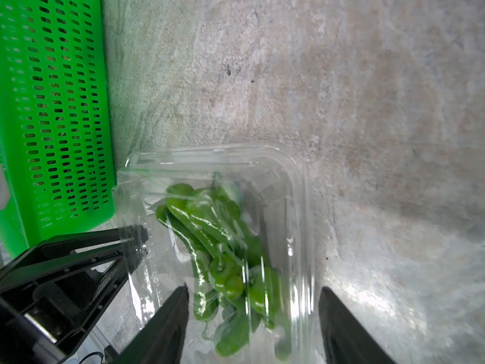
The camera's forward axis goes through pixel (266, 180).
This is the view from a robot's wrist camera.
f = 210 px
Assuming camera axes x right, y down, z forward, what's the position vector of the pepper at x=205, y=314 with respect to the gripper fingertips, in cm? (-3.7, 3.8, 5.0)
